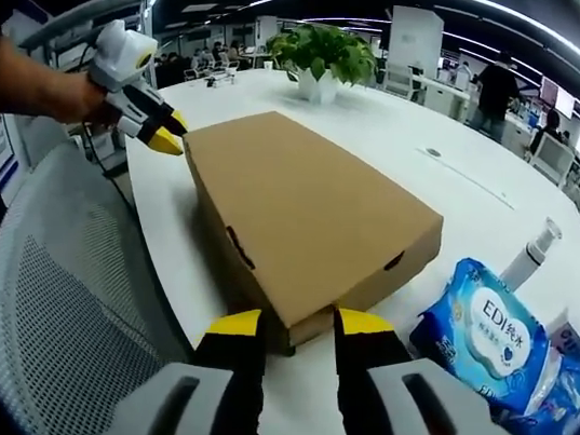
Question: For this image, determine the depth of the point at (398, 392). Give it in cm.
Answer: 4.6 cm.

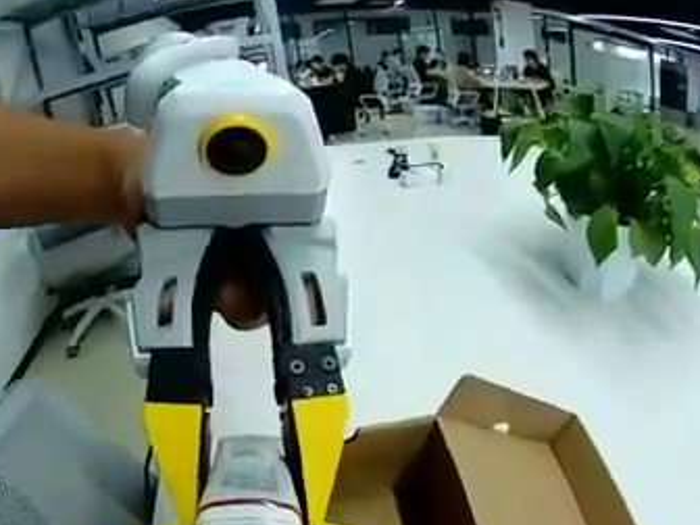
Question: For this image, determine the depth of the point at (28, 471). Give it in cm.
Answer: 24.0 cm.

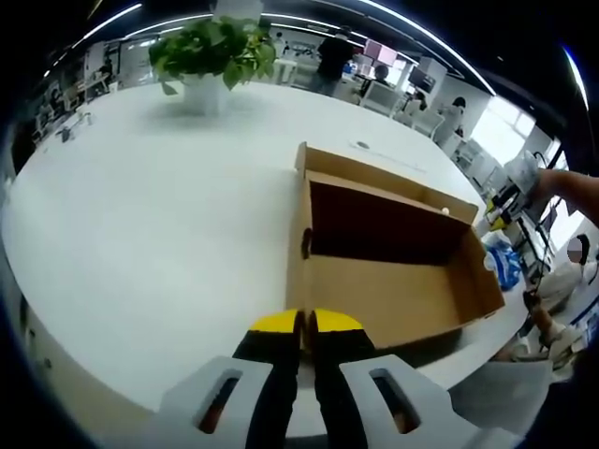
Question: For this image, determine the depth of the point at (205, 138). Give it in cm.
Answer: 36.1 cm.

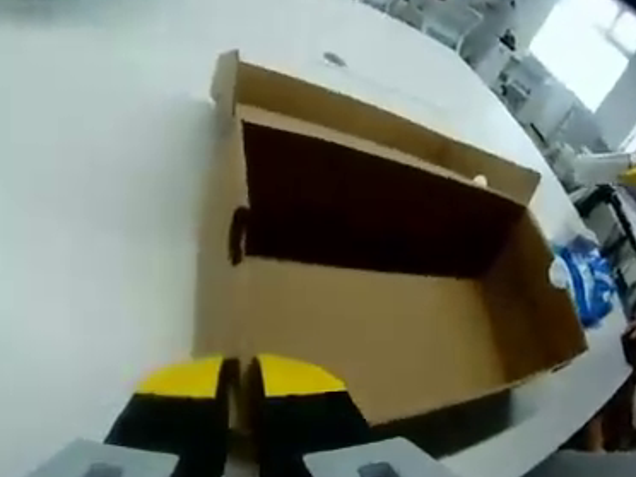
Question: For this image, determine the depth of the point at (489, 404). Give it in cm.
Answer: 27.3 cm.

